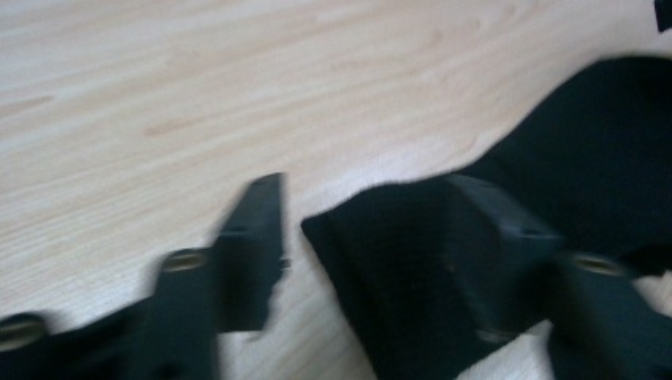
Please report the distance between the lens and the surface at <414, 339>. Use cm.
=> Around 10.3 centimetres
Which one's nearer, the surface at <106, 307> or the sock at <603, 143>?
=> The surface at <106, 307>
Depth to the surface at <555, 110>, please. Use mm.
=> Around 206 millimetres
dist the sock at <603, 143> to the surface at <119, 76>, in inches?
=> Around 11.1 inches
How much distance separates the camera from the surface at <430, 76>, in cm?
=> Around 22.6 centimetres
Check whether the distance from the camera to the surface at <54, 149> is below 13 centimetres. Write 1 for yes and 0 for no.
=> 0
